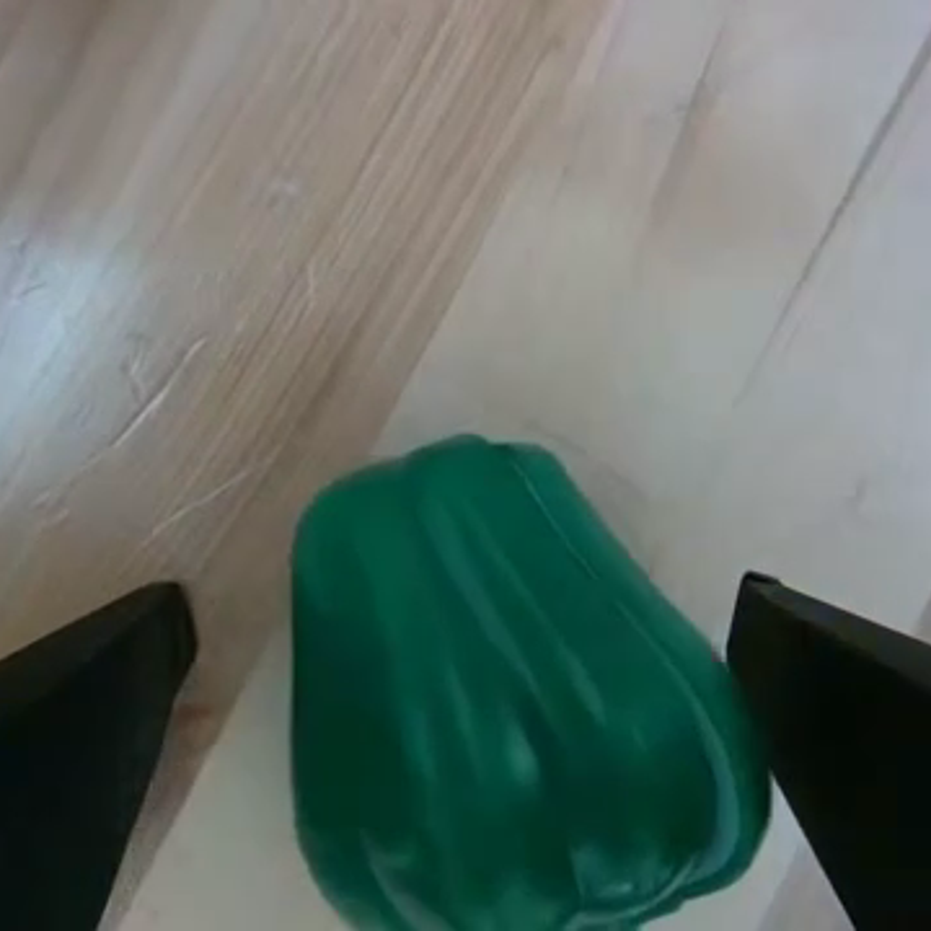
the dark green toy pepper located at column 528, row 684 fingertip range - 2.8 centimetres.
